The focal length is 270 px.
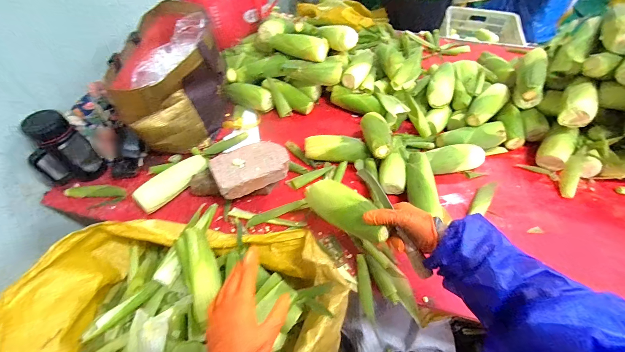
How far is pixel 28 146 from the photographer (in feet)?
2.136

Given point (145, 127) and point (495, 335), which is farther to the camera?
point (145, 127)

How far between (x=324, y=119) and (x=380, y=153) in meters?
0.299

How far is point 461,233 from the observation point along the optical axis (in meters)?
0.376

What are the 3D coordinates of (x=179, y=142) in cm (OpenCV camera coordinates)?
(-36.0, -9.0, 74.1)

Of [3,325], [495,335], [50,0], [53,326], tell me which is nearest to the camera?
[495,335]

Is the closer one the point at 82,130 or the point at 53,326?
the point at 53,326

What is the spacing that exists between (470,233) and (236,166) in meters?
0.483

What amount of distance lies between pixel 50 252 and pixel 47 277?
0.051 meters

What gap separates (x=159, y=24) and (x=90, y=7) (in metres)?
0.188

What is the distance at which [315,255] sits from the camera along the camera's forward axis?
526 mm

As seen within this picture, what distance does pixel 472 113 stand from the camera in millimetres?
798

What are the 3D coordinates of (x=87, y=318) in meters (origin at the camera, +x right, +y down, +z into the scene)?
(-0.487, 0.308, 0.589)

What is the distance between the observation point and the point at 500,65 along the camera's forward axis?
87.6 centimetres

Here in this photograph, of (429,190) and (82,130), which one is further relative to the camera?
(82,130)

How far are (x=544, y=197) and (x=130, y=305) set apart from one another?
3.368ft

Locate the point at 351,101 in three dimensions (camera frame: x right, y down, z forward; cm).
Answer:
(12.7, -24.4, 88.9)

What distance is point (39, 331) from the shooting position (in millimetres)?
495

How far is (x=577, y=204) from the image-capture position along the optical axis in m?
0.713

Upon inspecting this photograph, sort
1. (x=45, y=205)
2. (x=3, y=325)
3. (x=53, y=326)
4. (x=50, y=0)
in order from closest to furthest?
(x=3, y=325) → (x=53, y=326) → (x=50, y=0) → (x=45, y=205)

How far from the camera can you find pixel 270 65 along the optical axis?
0.855 metres

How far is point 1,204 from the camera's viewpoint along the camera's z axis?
0.644 meters

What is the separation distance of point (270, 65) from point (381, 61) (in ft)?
1.252
